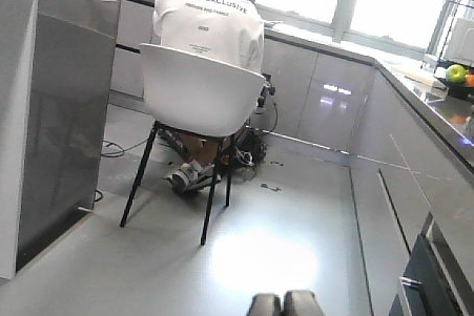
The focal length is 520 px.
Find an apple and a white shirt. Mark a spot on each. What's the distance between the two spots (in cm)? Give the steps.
Apple: at (454, 77), depth ≈ 222.6 cm
White shirt: at (204, 17), depth ≈ 199.0 cm
Offset across the image ≈ 104.8 cm
Depth offset = 222.6 - 199.0 = 23.6 cm
Straight-line distance = sqrt(offset across the image^2 + depth offset^2) = sqrt(104.8^2 + 23.6^2) = 107.4 cm
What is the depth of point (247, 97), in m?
2.185
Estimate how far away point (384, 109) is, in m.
2.807
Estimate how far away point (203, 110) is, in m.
2.133
